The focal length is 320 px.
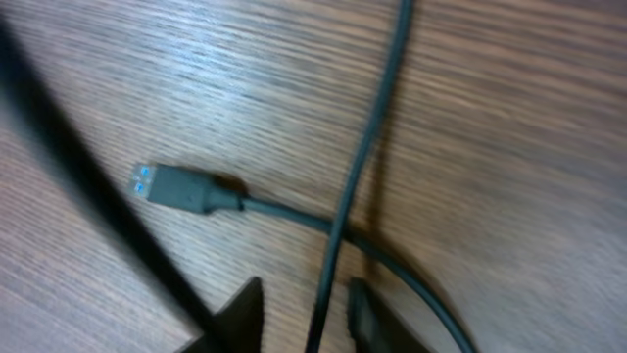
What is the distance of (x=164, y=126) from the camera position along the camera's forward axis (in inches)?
4.62

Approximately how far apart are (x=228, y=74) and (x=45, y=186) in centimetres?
10.4

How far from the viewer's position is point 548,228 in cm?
8.6

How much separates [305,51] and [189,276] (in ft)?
0.306

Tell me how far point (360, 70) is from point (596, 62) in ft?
0.193

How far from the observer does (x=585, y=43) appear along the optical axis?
78 millimetres

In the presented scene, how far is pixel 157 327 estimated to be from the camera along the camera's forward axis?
0.432 feet

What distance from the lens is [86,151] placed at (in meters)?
0.130

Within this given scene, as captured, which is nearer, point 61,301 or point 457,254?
point 457,254

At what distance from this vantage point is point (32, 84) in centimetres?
13.4

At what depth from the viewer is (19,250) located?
0.494 feet

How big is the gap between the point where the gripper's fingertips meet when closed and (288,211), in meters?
0.027

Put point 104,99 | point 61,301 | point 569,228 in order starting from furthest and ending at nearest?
point 61,301 > point 104,99 > point 569,228

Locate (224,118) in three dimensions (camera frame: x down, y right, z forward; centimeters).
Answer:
(-2.0, -3.0, 11.0)

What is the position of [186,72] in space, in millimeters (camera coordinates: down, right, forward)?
(-36, -44, 112)

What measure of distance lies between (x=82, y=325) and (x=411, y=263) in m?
0.150

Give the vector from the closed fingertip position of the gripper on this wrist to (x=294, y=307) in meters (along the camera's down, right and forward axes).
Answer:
(0.012, -0.005, 0.017)

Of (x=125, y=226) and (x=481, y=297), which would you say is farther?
(x=125, y=226)

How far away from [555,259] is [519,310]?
18 millimetres

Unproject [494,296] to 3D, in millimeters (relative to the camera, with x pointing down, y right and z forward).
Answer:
(35, 54, 92)

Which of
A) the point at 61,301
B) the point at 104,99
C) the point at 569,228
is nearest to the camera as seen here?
the point at 569,228

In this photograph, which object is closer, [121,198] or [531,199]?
[531,199]

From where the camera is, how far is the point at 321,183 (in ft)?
0.337

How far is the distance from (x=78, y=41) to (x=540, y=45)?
0.157m

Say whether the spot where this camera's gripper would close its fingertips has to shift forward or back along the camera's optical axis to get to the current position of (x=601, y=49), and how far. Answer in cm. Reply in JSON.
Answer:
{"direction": "back", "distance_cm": 1.7}

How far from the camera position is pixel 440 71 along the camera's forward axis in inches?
3.49

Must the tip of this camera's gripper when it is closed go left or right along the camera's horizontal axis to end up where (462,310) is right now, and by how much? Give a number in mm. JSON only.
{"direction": "right", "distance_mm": 46}
